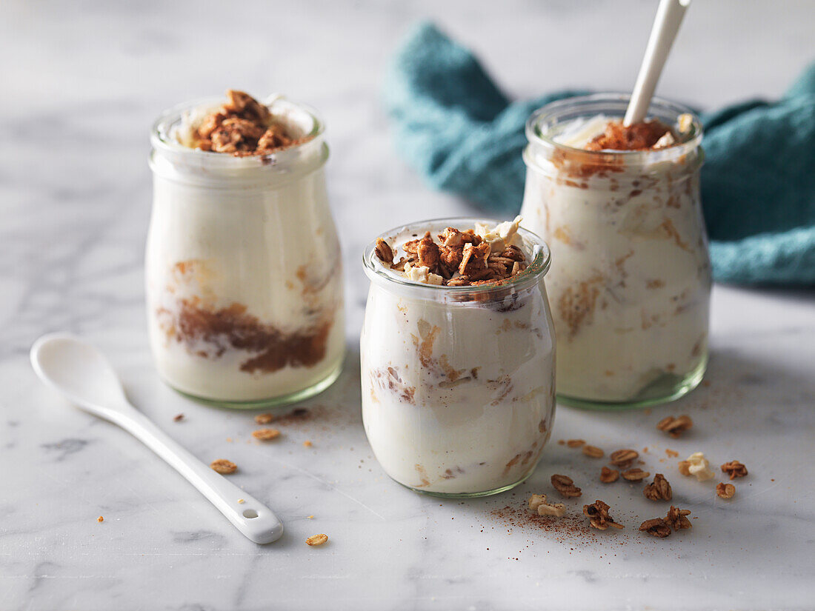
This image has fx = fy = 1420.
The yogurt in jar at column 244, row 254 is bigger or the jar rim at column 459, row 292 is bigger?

Of the yogurt in jar at column 244, row 254 and the jar rim at column 459, row 292, the object with the longer maximum extent is the yogurt in jar.

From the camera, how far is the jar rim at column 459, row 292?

The distance between the lens and the jar rim at column 459, row 292 is 0.443m.

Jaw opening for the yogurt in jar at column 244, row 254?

The real-world width of the yogurt in jar at column 244, row 254 is close to 0.070m.

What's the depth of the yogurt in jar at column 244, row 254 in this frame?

From where the picture was taken, the yogurt in jar at column 244, row 254 is about 0.501m away.

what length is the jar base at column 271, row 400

At its longest, the jar base at column 271, row 400 measures roughly 0.061m.

